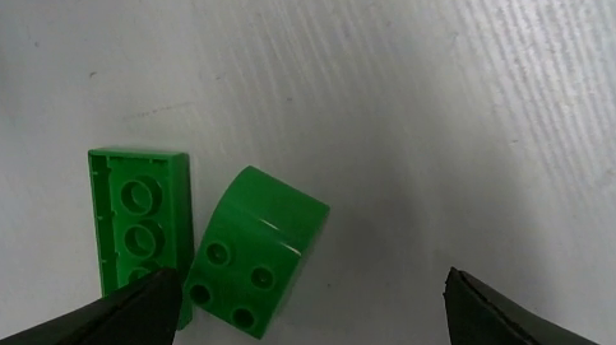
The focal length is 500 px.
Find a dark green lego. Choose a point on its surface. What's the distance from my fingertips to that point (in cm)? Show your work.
Where the fingertips would meet: pixel (312, 281), depth ≈ 14.9 cm
Dark green lego: pixel (263, 229), depth ≈ 15.7 cm
Forward = object depth - fingertip depth = 15.7 - 14.9 = 0.8 cm
Right of the fingertips ≈ -1.6 cm
Down from the fingertips ≈ -1.5 cm
Straight-line distance = √(forward² + right² + down²) = √(0.8² + (-1.6)² + (-1.5)²) = 2.3 cm
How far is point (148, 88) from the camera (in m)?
0.170
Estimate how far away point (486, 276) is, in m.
0.164
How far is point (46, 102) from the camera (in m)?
0.180
